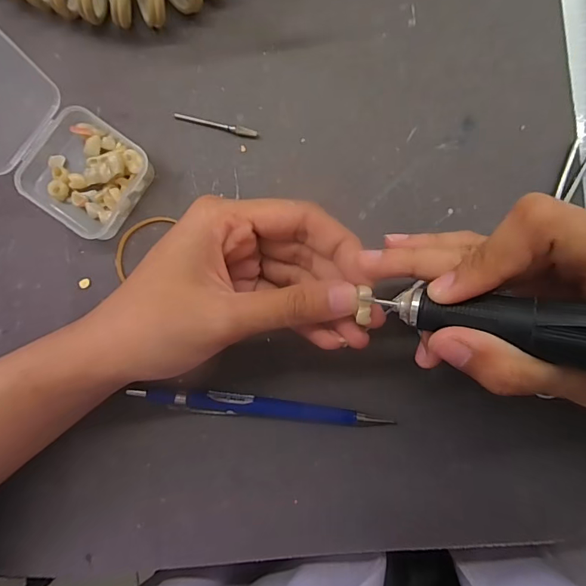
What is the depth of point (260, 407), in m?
0.221
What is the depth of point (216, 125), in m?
0.235
